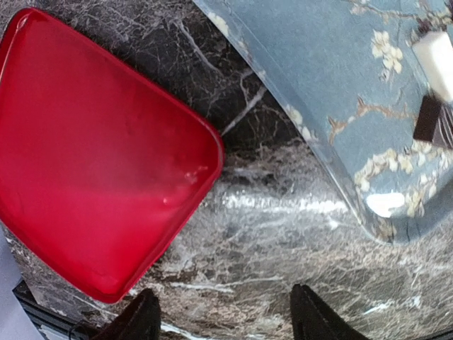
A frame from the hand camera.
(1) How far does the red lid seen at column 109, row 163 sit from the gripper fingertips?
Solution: 102 mm
